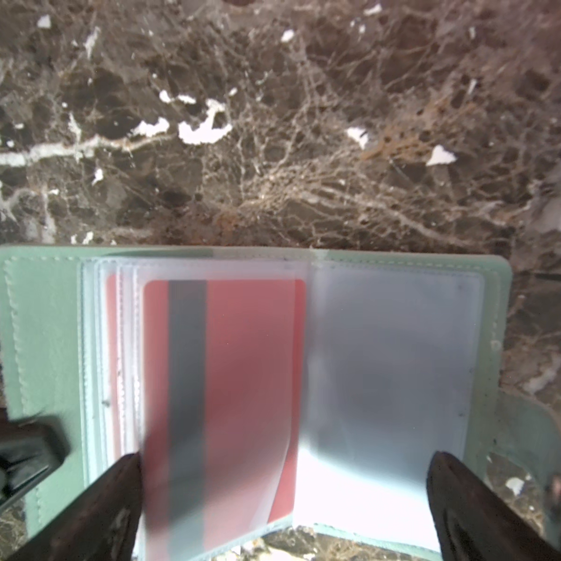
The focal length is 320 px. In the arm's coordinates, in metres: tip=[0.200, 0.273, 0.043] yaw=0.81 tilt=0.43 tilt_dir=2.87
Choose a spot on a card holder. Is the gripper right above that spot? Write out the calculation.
Card holder: at (43, 316)
Spot straight below the gripper: (291, 439)
Offset right in the image ~ -0.063 m
Offset up in the image ~ 0.044 m
Image right, in the arm's axes = (cos(yaw), sin(yaw)) = (cos(0.81), sin(0.81)) = (0.689, 0.724)
Image up, in the arm's axes = (-sin(yaw), cos(yaw)) = (-0.724, 0.689)
Move = offset right * image right + offset up * image up = -0.063 * (0.689, 0.724) + 0.044 * (-0.724, 0.689) = (-0.075, -0.015) m
Target = tip + move = (0.200, 0.273) + (-0.075, -0.015) = (0.125, 0.258) m
Distance to move = sqrt((-0.075)**2 + (-0.015)**2) = 0.076 m
Lined up (within 0.02 m)? 0.076 >= 0.02, so no
